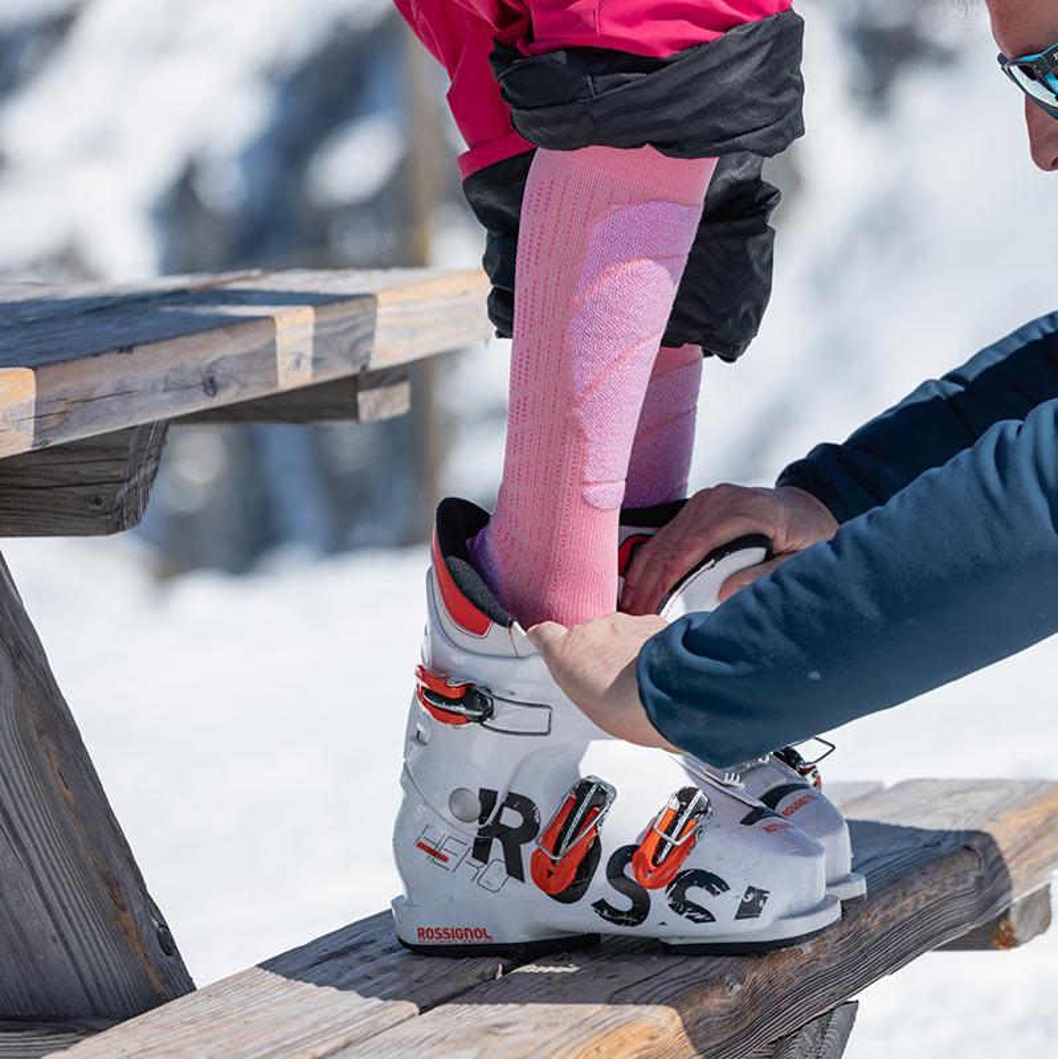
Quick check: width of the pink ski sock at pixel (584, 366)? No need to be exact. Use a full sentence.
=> Side to side, the width of the pink ski sock at pixel (584, 366) is about 8 centimetres.
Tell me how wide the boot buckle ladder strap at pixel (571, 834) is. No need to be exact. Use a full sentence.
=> The width of the boot buckle ladder strap at pixel (571, 834) is 3 centimetres.
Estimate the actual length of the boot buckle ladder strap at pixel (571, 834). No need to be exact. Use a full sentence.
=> Measured end to end, the boot buckle ladder strap at pixel (571, 834) is approximately 7 centimetres.
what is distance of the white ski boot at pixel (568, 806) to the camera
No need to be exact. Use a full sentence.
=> The distance from the camera to the white ski boot at pixel (568, 806) comes out to 155 centimetres.
